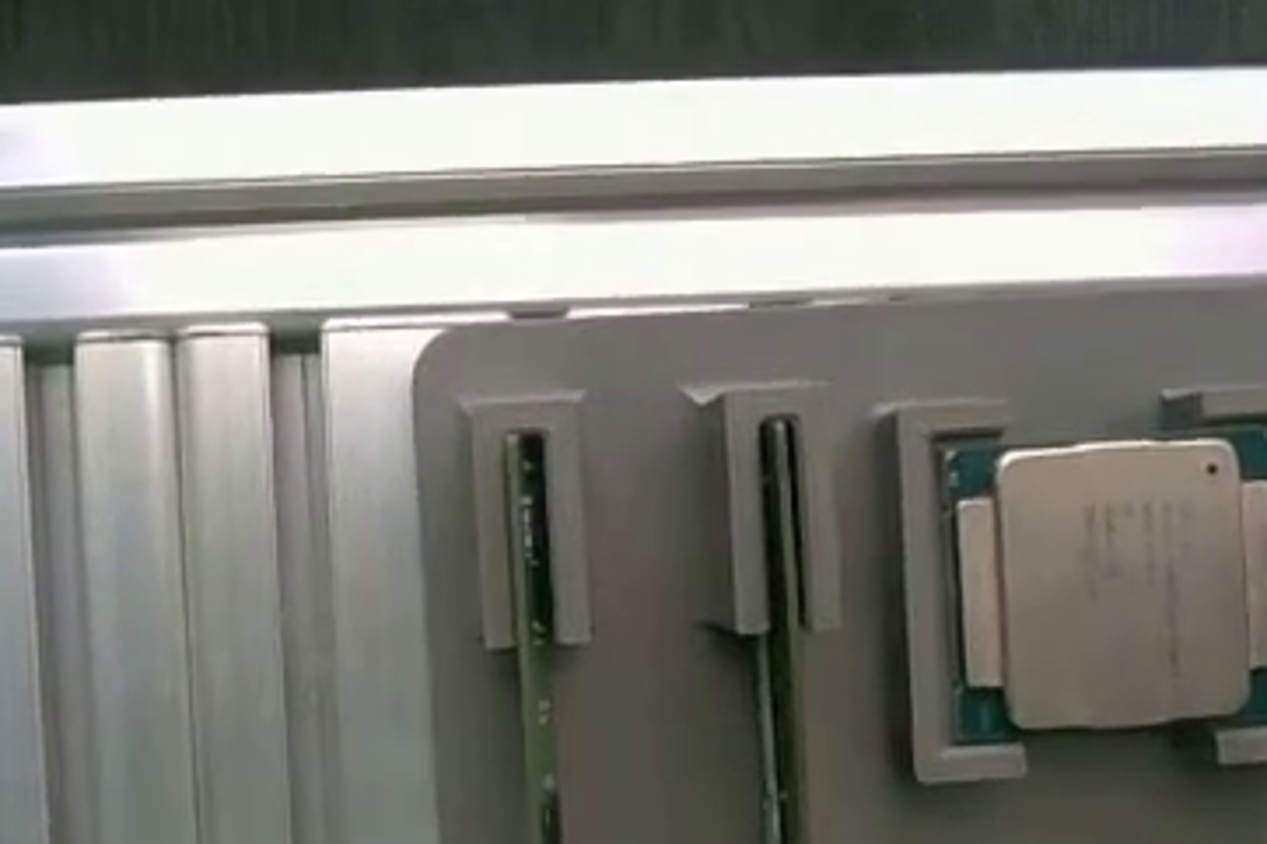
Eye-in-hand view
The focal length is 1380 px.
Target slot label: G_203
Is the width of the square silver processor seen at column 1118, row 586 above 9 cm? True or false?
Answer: False
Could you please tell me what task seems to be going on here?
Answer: Computer parts seem to be held in a fixture, perhaps ready for picking or assembly.
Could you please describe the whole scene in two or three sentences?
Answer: A gray fixture with raised holders sits against ribbed silver metal framing, with a dark surface along the top of the view. Two thin green circuit boards stand on edge in slotted holders. To their right, a square silver processor on a green-blue board rests between bracket-shaped holders.
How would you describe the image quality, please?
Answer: Slightly blurry, with overexposed bright metal bars.
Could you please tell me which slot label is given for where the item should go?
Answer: The given slot label is G_203.
